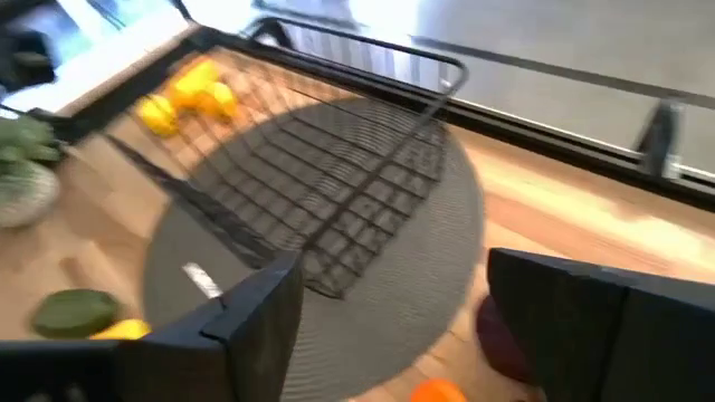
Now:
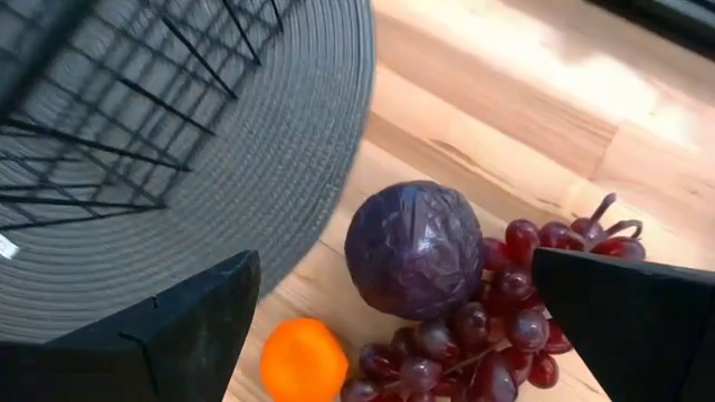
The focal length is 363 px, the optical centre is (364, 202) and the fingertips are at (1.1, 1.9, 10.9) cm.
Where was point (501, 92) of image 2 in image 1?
[576, 237]
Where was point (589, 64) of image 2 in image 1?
[640, 221]
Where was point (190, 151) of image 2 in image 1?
[364, 264]
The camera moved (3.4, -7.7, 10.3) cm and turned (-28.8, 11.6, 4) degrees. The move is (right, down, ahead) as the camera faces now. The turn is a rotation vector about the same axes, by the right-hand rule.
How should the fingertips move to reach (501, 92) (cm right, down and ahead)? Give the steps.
Same point in image 1: (576, 237)
Lens distortion: small
Without the rotation = (576, 237) rotated by (28.8, -11.6, -4) degrees = (495, 38)
Disparity in y = 38 - 92 = -54 px
Pixels from centre = 38 - 202 = -164 px
Depth = (focal length × move down - pixels from centre × move ahead) / disparity = (363 × (-7.7) - (-164) × 10.3) / (-54) = (-2795.1 - (-1689.2)) / (-54) = -1105.9 / (-54) = 20.5 cm
Right of the camera = (x - centre x) × depth / focal length = (501 - 364) × 20.5 / 363 = 7.7 cm
Down from the camera = (y - centre y) × depth / focal length = (92 - 202) × 20.5 / 363 = -6.2 cm
From the fingertips = (right, down, depth) - fingertips = (7.7, -6.2, 20.5) - (1.1, 1.9, 10.9) = (6.6, -8.1, 9.6) cm
If I closed now, would that point be between the fingertips? no
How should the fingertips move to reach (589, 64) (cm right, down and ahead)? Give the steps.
Same point in image 1: (640, 221)
Lens distortion: too large to triangulate
Depth ≈ 21.4 cm
Right of the camera ≈ 13.4 cm
Down from the camera ≈ -8.2 cm
From the fingertips = (right, down, depth) - fingertips = (13.4, -8.2, 21.4) - (1.1, 1.9, 10.9) = (12.3, -10.1, 10.5) cm
If I closed now, would that point be between the fingertips? no
